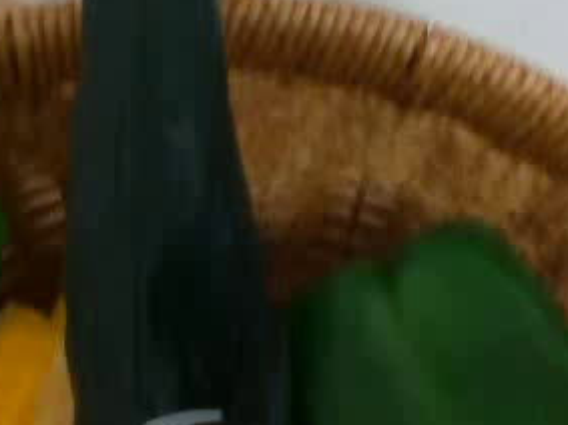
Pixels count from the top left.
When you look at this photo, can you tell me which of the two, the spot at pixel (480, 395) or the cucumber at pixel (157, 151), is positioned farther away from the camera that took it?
The spot at pixel (480, 395)

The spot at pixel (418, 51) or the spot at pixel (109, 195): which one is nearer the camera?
The spot at pixel (109, 195)

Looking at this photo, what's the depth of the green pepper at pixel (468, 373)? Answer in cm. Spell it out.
Twenty-one centimetres

